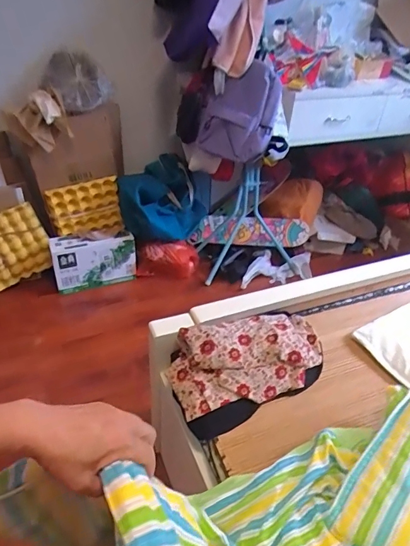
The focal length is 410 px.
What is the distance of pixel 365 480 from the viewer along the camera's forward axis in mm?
628

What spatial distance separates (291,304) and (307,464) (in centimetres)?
40.3

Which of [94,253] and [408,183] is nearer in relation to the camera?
[94,253]

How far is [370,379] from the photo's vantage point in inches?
35.43

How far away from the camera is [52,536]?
19.25 inches

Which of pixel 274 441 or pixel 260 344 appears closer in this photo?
pixel 274 441

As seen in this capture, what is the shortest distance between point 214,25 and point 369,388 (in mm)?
1194

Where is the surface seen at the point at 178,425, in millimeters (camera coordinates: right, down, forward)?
(-69, 392, 1052)

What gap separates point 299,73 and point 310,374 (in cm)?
119.6

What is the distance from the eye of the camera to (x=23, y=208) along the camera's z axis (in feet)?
5.31

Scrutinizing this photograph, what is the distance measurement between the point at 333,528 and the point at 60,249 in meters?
1.34

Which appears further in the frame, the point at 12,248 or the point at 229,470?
the point at 12,248

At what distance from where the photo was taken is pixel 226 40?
4.563ft

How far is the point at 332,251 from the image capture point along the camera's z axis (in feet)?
6.68

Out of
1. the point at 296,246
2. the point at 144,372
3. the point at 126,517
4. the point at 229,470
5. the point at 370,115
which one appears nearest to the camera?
the point at 126,517

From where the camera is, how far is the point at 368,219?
7.169 feet

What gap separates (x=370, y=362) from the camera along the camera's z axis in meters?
0.93

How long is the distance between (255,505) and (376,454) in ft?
0.69

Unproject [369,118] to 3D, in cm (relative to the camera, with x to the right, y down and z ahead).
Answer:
(64.9, -61.2, 161.6)

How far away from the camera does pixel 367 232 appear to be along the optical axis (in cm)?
219.7

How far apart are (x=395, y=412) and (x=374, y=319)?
0.36 m

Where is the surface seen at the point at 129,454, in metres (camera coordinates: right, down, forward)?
(-0.075, 0.180, 0.405)

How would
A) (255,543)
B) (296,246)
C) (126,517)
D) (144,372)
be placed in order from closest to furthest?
1. (126,517)
2. (255,543)
3. (144,372)
4. (296,246)
